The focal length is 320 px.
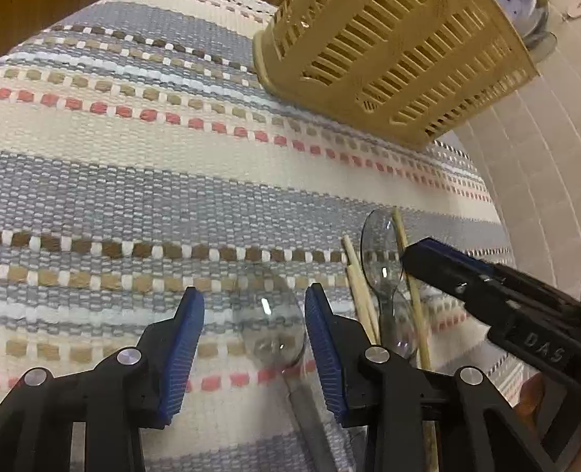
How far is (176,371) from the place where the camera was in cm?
8.2

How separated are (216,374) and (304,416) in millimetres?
50

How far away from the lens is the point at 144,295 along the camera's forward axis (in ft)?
0.381

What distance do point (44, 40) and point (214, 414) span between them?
20.7 centimetres

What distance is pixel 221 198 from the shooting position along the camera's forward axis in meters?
0.150

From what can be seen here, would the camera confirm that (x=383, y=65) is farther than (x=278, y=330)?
Yes

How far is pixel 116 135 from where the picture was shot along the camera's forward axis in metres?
0.127

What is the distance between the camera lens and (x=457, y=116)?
0.240 m

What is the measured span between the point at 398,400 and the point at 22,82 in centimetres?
19.4

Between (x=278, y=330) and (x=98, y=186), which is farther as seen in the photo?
(x=278, y=330)

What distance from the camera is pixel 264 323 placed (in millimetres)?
143

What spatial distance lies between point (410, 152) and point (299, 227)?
6.47 inches

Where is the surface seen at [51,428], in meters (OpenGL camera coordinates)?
(-0.056, -0.049, -0.051)

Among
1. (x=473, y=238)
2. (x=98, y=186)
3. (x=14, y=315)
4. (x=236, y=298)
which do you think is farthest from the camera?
(x=473, y=238)

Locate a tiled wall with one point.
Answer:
(570, 105)

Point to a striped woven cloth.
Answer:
(58,194)

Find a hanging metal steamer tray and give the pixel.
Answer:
(513,0)

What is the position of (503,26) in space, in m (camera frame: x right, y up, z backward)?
(0.138, 0.125, -0.135)

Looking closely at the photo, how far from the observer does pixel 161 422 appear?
2.60 inches

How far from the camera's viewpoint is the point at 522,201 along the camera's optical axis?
1.664ft
